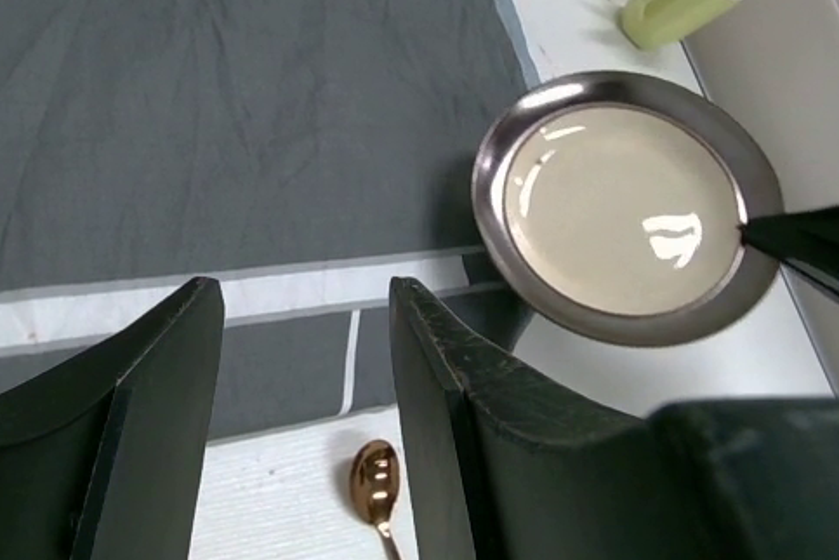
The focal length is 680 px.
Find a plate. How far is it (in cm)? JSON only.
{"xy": [619, 183], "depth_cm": 52.4}
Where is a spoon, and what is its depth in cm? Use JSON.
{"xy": [376, 470], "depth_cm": 42.2}
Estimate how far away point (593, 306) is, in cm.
47.7
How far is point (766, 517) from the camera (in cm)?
3.1
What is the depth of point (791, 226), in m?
0.463
